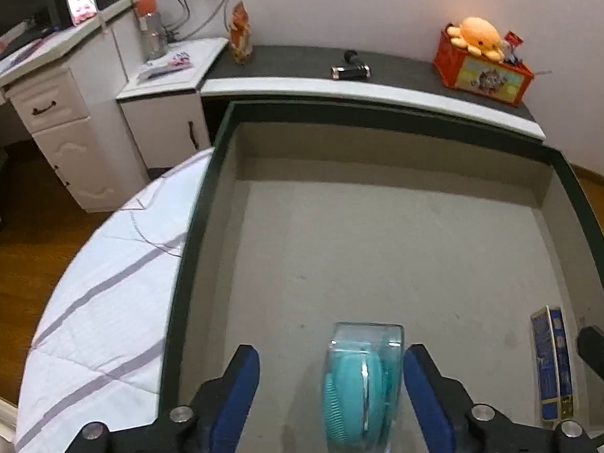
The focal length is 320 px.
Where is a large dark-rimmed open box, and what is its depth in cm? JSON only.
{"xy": [191, 260], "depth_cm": 15.0}
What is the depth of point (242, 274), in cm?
19.6
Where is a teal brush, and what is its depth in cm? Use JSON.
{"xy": [363, 396], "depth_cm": 11.6}
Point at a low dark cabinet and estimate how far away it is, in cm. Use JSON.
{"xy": [377, 79], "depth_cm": 89.2}
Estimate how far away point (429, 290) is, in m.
0.202
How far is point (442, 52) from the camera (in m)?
0.917
